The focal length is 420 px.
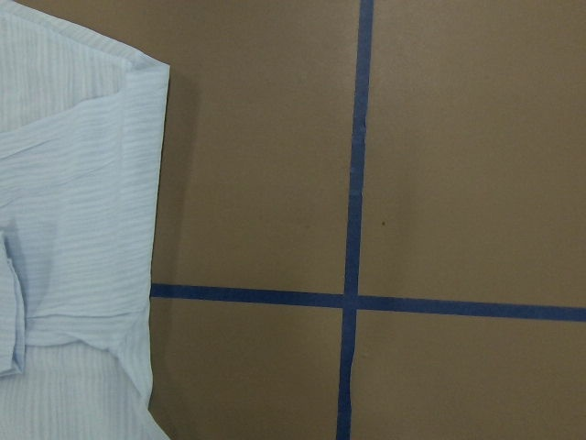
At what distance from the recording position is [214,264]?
1.001 ft

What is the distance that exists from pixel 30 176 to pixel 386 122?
264 millimetres

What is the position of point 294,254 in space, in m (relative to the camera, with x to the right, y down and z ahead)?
(0.000, 0.026, 0.303)

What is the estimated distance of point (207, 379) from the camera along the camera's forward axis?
0.301 m

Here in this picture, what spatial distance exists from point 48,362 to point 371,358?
0.754 feet

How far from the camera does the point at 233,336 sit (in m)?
0.302

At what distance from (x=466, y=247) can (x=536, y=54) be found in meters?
0.148

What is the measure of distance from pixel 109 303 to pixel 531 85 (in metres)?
0.336

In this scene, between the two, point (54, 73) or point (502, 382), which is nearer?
point (502, 382)

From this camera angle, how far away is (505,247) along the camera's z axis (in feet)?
0.976

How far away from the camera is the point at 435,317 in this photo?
0.297 meters

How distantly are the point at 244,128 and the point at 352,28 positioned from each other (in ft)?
0.356

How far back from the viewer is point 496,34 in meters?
0.305

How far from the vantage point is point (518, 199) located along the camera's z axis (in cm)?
29.9

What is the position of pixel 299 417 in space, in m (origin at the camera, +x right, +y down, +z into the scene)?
(0.004, 0.139, 0.297)

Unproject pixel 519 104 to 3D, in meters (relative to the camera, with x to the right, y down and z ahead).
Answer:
(0.161, -0.082, 0.302)

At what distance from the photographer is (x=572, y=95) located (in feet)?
0.988

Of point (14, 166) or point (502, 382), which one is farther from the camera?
point (14, 166)

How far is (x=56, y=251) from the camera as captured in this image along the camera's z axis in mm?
306

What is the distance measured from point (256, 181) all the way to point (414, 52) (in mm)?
147
